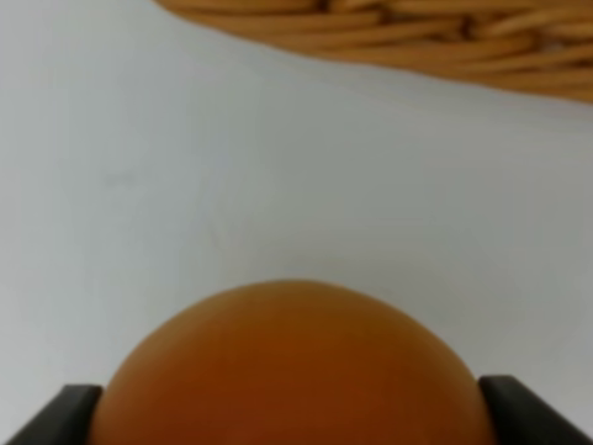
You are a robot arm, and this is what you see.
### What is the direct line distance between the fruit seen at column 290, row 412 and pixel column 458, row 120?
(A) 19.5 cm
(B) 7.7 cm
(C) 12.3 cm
(C)

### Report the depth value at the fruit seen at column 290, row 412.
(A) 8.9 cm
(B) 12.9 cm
(A)

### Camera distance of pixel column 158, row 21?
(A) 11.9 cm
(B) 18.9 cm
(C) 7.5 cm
(B)

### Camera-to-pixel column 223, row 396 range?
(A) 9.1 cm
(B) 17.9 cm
(A)

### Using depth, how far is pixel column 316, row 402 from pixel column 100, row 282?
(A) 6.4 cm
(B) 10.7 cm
(B)

